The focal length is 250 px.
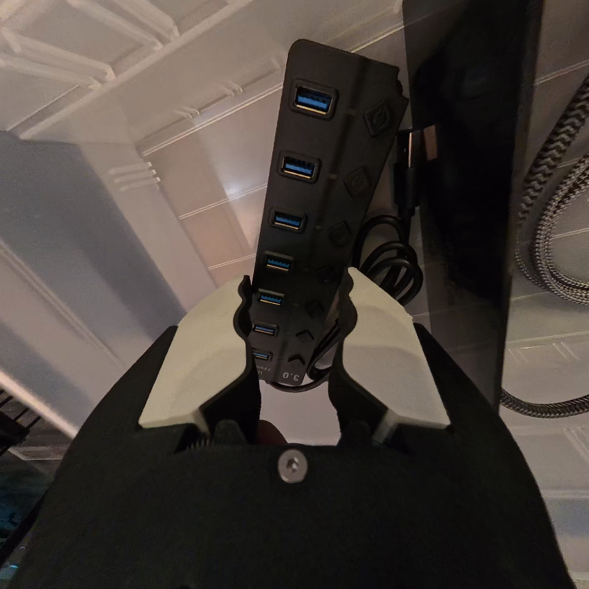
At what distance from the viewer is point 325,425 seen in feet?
0.78

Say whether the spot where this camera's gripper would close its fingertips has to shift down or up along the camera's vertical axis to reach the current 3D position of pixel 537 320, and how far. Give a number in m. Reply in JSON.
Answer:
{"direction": "down", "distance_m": 0.027}

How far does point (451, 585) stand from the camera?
0.04 metres

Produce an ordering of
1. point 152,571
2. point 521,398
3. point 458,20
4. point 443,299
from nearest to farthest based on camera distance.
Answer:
point 152,571, point 458,20, point 443,299, point 521,398

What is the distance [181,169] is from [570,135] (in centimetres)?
15.8

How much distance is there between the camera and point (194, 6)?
9.7cm

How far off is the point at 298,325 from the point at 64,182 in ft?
0.42

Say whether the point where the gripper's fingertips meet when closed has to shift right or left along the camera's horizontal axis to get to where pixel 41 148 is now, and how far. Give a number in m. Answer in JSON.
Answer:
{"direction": "left", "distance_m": 0.098}

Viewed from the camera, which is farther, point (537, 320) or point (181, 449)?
point (537, 320)

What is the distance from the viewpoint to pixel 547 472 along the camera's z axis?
0.330 ft

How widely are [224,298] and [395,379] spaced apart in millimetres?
70

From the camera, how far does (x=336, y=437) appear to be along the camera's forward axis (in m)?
0.24

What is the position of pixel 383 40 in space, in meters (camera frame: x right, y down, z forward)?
(0.035, -0.100, 0.097)

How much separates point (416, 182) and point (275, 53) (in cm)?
8.0

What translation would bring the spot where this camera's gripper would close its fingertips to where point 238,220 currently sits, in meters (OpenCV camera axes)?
(-0.033, -0.033, 0.002)

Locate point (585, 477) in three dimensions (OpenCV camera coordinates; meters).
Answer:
(0.114, 0.072, 0.097)

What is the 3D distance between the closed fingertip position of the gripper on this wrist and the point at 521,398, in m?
0.15

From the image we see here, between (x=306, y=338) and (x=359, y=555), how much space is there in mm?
112

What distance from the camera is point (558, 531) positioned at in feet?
0.46

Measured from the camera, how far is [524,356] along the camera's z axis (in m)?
0.15

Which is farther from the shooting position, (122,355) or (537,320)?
(537,320)

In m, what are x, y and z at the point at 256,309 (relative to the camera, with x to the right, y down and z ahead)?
(-0.021, 0.009, 0.139)

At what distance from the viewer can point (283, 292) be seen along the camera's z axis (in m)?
0.13

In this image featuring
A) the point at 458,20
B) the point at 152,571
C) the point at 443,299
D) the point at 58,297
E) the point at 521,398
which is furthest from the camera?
the point at 521,398

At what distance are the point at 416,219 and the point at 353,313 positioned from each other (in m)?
0.07

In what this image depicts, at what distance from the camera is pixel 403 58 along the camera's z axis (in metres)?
0.10

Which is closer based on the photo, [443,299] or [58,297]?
[58,297]
